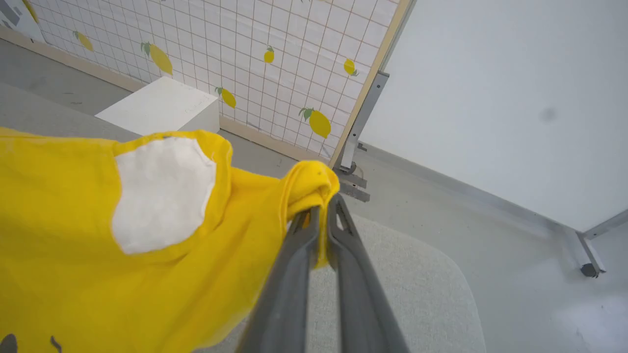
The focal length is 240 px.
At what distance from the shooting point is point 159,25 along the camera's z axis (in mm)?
729

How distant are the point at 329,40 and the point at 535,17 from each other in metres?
0.548

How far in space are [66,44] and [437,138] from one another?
4.848 ft

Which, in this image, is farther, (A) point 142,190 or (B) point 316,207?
(A) point 142,190

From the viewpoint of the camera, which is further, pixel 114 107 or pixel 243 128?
pixel 243 128

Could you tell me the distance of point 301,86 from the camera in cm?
73.9

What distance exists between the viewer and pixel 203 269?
10.6cm

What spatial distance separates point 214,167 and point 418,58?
825 mm

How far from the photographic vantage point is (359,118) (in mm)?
926

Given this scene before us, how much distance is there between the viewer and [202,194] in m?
0.117

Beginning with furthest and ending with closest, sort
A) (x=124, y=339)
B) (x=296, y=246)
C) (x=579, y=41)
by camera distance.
(x=579, y=41) → (x=124, y=339) → (x=296, y=246)

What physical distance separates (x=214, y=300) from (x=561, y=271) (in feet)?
4.501

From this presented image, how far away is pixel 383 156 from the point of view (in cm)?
106.1

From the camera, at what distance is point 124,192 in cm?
12.3

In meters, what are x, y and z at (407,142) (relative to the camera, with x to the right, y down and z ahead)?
(0.371, -0.134, 0.972)

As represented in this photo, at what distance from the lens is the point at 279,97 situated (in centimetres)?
78.6

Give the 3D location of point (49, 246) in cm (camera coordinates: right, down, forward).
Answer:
(-13.6, 3.6, 11.7)

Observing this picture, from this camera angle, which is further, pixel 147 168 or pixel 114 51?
pixel 114 51

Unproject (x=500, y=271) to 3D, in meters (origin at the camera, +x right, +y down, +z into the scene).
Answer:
(0.674, 0.348, 0.867)

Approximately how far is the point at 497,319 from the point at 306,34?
3.359 ft

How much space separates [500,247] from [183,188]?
1182 millimetres

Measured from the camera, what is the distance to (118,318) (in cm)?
11.7

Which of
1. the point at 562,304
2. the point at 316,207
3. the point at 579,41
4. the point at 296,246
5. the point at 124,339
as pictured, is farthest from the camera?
the point at 562,304
